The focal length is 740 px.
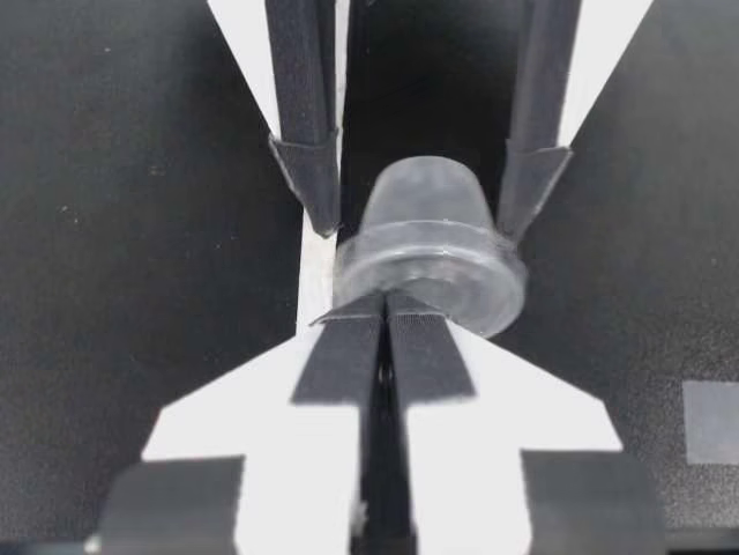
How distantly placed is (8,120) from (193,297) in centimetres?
7.0

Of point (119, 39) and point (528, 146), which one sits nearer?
point (528, 146)

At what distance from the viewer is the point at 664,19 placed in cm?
21.2

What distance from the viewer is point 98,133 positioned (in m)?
0.20

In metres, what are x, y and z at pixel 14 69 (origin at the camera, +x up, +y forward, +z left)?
(0.055, 0.198, 0.102)

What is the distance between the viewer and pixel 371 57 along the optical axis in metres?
0.20

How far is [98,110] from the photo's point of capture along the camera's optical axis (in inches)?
7.74

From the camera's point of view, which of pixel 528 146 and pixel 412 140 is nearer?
pixel 528 146

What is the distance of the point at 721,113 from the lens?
0.21 m

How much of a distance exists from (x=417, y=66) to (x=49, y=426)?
133mm

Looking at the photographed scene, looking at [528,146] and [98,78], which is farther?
[98,78]

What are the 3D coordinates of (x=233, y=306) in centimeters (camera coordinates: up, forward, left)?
(-0.9, 18.7, 4.0)

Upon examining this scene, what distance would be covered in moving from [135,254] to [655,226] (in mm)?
137

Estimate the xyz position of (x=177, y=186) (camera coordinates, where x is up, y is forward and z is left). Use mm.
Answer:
(23, 193, 56)

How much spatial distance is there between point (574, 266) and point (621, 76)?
5.7cm

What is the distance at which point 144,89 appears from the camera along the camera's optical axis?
7.81 inches

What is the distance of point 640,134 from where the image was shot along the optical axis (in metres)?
0.20

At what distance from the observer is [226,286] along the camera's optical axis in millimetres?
188

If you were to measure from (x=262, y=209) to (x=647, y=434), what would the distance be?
0.11 m

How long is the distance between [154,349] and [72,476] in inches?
1.39

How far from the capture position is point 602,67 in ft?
0.42
